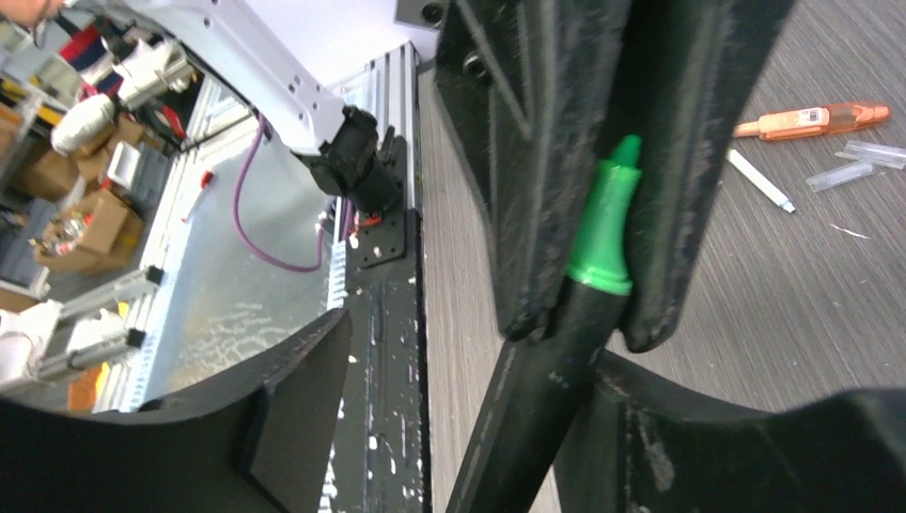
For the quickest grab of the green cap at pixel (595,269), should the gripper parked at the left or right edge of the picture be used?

Right

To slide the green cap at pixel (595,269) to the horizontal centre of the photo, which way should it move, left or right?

Left

